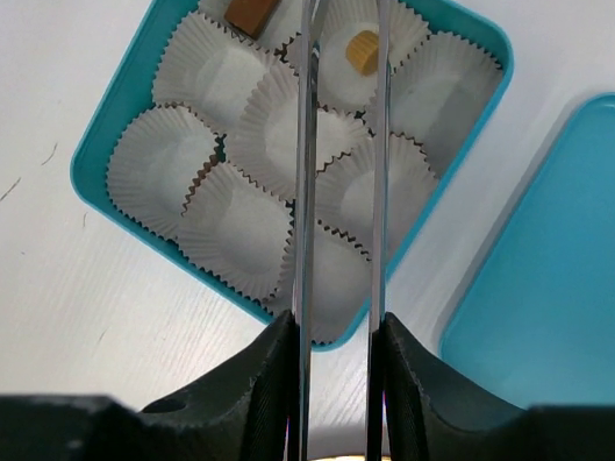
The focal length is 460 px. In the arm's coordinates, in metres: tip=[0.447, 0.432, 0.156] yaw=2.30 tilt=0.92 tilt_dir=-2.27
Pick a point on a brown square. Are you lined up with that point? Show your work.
Brown square: pixel (252, 8)
Where the gripper would land if lowered straight down: (368, 310)
Offset right in the image ~ -0.075 m
Offset up in the image ~ 0.178 m
Image right, in the arm's axes = (cos(yaw), sin(yaw)) = (cos(2.30), sin(2.30)) = (-0.666, 0.746)
Image up, in the arm's axes = (-sin(yaw), cos(yaw)) = (-0.746, -0.666)
Move = offset right * image right + offset up * image up = -0.075 * (-0.666, 0.746) + 0.178 * (-0.746, -0.666) = (-0.083, -0.174) m
Goal = tip + move = (0.447, 0.432) + (-0.083, -0.174) = (0.364, 0.258) m
Distance to move = sqrt((-0.083)**2 + (-0.174)**2) = 0.193 m
Lined up (within 0.02 m)? 0.193 >= 0.02, so no
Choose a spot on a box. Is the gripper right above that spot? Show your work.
Box: pixel (94, 188)
Where the gripper would land if lowered straight down: (368, 310)
Offset right in the image ~ -0.165 m
Offset up in the image ~ 0.069 m
Image right, in the arm's axes = (cos(yaw), sin(yaw)) = (cos(2.30), sin(2.30)) = (-0.666, 0.746)
Image up, in the arm's axes = (-sin(yaw), cos(yaw)) = (-0.746, -0.666)
Move = offset right * image right + offset up * image up = -0.165 * (-0.666, 0.746) + 0.069 * (-0.746, -0.666) = (0.058, -0.169) m
Goal = tip + move = (0.447, 0.432) + (0.058, -0.169) = (0.505, 0.263) m
Distance to move = sqrt(0.058**2 + (-0.169)**2) = 0.179 m
Lined up (within 0.02 m)? 0.179 >= 0.02, so no
